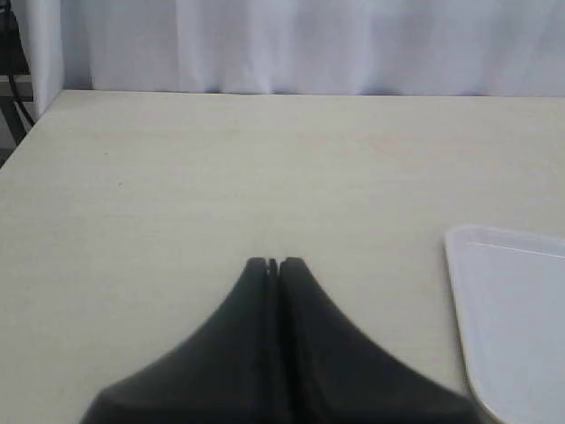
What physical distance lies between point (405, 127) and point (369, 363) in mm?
557

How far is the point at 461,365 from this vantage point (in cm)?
30.2

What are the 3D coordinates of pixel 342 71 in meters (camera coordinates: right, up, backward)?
(0.089, 0.208, -0.648)

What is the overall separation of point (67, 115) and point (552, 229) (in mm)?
587

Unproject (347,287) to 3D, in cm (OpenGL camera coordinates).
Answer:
(5.2, -6.0, -35.9)

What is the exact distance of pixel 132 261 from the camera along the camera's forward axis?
381 mm

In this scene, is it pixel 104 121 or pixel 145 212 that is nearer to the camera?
pixel 145 212

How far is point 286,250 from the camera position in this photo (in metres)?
0.391

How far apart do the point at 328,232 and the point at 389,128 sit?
240 millimetres

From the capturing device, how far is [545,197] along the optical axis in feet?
1.519

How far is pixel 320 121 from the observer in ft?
1.964

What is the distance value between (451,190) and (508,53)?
303 mm

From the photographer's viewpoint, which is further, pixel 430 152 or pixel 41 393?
pixel 430 152

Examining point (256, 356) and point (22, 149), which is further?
point (22, 149)

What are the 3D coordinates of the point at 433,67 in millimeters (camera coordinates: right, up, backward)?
(223, 213, -651)

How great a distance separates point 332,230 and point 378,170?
0.125 metres

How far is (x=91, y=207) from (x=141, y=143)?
5.04 inches

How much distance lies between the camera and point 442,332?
324mm

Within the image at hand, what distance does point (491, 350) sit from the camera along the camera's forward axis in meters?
0.308

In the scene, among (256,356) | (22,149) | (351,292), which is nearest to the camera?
(256,356)

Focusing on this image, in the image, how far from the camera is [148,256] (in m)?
0.386

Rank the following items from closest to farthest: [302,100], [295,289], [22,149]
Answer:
[295,289], [22,149], [302,100]

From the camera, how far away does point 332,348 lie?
0.075 meters
